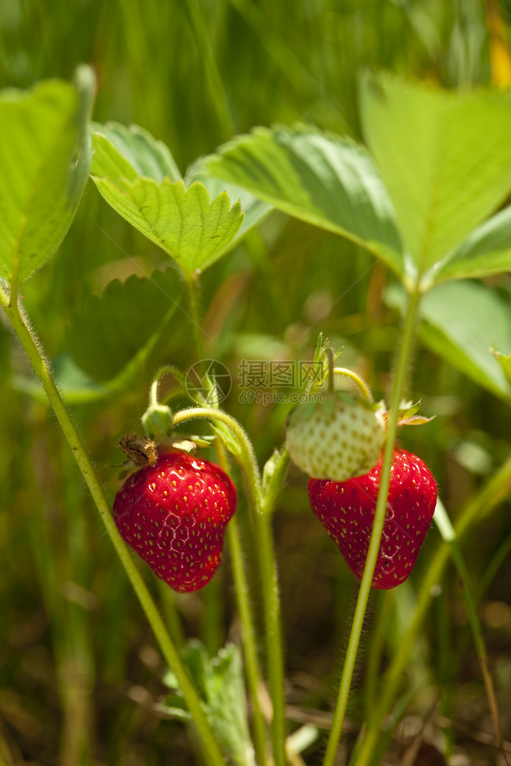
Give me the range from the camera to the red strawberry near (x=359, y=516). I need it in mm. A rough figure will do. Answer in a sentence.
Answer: The estimated depth of the red strawberry near (x=359, y=516) from the camera is 171 mm.
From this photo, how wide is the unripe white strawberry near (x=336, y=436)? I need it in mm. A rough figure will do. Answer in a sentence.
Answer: Measured across, the unripe white strawberry near (x=336, y=436) comes to 17 mm.
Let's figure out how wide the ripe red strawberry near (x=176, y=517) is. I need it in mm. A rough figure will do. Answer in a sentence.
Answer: The estimated width of the ripe red strawberry near (x=176, y=517) is 23 mm.
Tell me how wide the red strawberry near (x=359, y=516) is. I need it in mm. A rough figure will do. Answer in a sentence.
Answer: For the red strawberry near (x=359, y=516), the width is 22 mm.
